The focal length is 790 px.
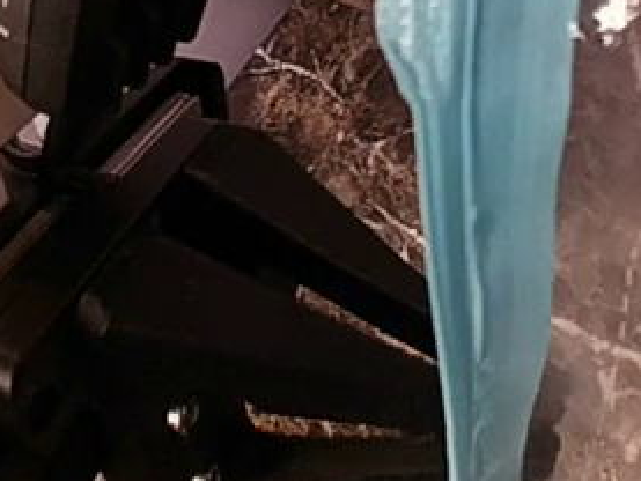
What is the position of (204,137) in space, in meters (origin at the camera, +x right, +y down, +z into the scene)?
(-0.022, -0.019, 0.149)

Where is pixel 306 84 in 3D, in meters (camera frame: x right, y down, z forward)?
(-0.011, -0.117, 0.590)

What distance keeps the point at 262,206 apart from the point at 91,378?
4.3 centimetres

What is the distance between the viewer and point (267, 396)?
0.401ft

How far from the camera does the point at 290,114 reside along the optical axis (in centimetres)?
58.9

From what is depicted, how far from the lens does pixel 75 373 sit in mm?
122

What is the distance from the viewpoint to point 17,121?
134 millimetres

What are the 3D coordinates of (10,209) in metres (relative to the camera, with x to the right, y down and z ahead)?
(-0.055, -0.004, 0.134)

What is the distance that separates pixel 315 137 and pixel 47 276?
1.439ft

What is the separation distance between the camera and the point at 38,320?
0.12 metres

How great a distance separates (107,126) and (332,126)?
0.40 m

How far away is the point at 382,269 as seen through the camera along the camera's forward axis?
0.456ft

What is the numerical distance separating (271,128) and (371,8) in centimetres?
12.3

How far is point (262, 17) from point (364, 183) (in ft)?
0.92

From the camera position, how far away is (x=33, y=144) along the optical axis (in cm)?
14.8

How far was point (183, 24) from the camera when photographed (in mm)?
123

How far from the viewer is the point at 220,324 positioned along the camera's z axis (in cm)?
12.1

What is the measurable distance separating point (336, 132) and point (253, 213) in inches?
15.83
